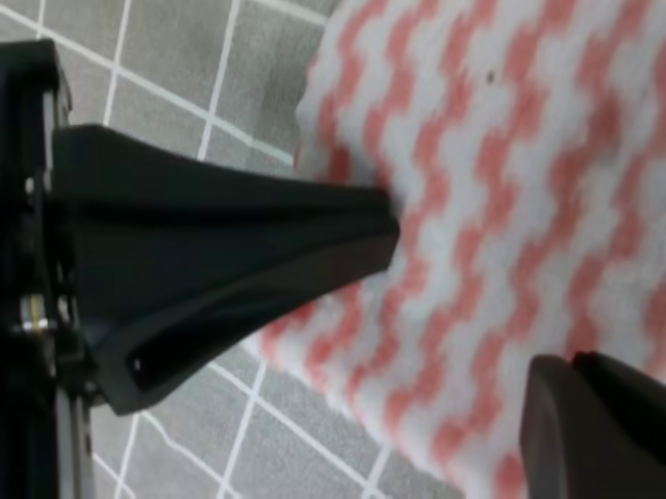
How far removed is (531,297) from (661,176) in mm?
36

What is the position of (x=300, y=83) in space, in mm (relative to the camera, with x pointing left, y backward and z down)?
(6, -180, -52)

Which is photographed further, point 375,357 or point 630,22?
point 375,357

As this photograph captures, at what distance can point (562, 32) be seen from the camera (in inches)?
5.26

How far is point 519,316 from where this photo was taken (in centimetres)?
14.5

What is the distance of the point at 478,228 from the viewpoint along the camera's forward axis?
0.488ft

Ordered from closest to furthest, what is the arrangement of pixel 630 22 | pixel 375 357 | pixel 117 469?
pixel 630 22 < pixel 375 357 < pixel 117 469

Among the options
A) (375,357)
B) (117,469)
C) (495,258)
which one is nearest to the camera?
(495,258)

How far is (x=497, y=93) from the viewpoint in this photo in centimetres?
14.3

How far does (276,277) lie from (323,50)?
0.226 ft

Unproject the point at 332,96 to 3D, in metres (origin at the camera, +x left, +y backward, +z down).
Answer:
(-0.003, -0.169, -0.046)

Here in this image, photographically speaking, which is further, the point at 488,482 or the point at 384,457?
the point at 384,457

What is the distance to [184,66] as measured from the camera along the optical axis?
20.5cm

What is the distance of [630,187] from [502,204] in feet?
0.087

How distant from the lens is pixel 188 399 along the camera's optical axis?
9.04 inches

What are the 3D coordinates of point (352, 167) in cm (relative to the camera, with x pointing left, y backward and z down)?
(-0.8, -16.7, -2.7)

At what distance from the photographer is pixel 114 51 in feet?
0.731

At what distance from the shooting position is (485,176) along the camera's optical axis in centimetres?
14.6

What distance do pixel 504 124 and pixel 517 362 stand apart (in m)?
0.054

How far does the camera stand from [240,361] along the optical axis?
0.693ft

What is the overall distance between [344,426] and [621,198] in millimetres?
102

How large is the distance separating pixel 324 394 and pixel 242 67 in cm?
10.0
